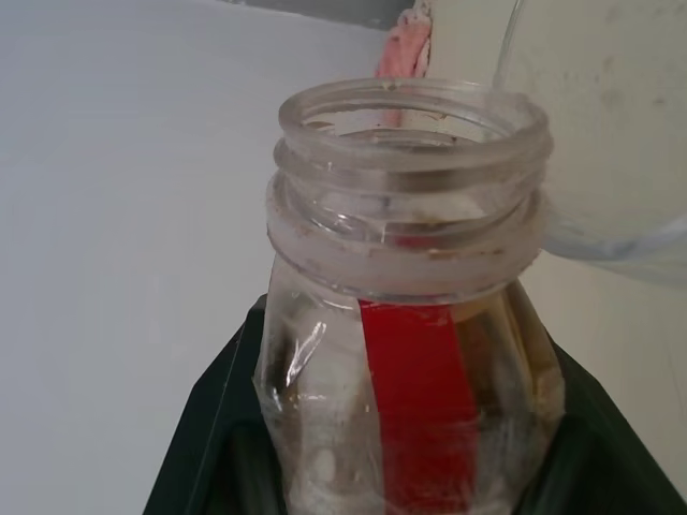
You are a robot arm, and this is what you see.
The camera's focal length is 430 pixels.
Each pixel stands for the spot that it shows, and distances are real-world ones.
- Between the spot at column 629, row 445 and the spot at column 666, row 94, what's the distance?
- Estimated: 246 millimeters.
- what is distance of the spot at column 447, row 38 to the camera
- Around 557 millimeters.
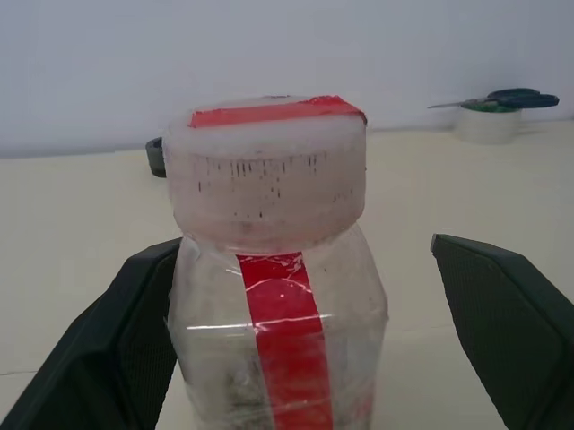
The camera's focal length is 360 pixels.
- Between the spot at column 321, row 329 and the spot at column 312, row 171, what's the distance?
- Estimated: 31 millimeters.
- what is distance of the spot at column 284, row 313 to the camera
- Around 68 millimeters.
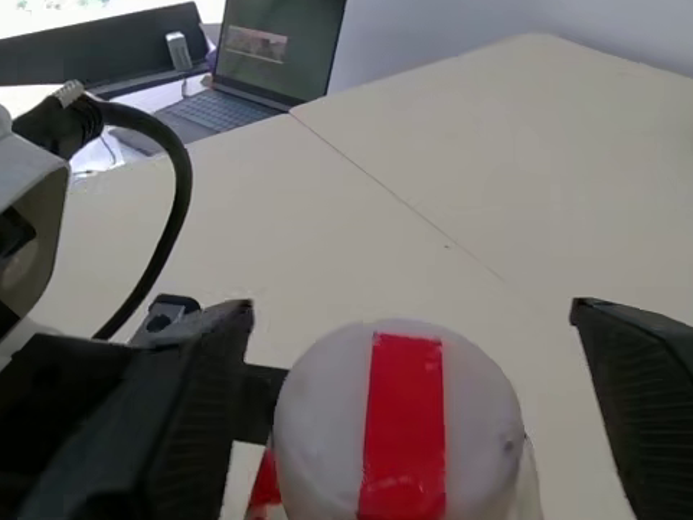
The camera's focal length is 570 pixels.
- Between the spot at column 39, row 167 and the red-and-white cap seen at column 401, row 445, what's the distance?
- Estimated: 76 millimeters.
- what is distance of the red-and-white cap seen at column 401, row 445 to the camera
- Around 78 millimeters.
